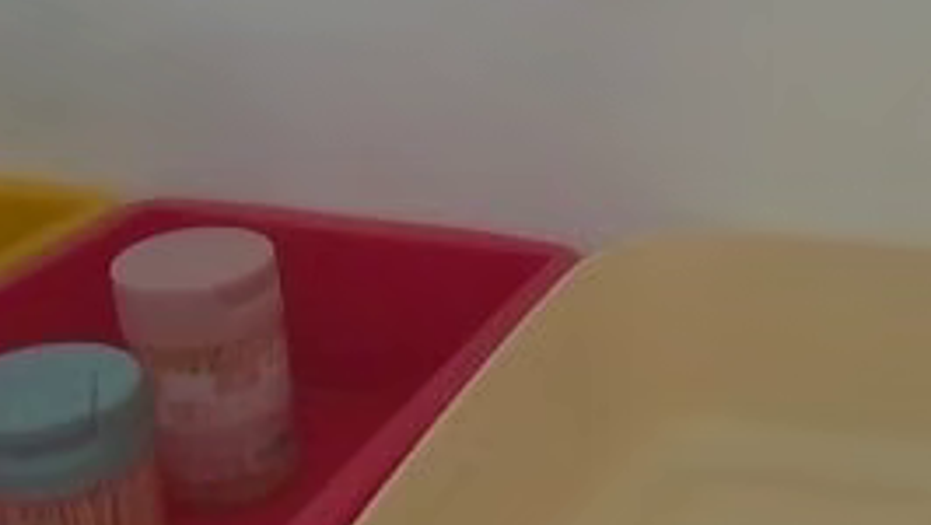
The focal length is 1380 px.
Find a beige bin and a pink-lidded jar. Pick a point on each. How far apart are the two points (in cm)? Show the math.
Beige bin: pixel (715, 519), depth ≈ 44.3 cm
Pink-lidded jar: pixel (194, 292), depth ≈ 40.8 cm
Difference in the image plane ≈ 17.2 cm
Depth difference = 44.3 − 40.8 = 3.5 cm
Straight-line distance = √(difference in the image plane² + depth difference²) = √(17.2² + 3.5²) = 17.6 cm
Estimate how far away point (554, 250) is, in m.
0.473
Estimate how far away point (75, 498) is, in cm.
33.7
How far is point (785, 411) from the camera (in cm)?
47.6
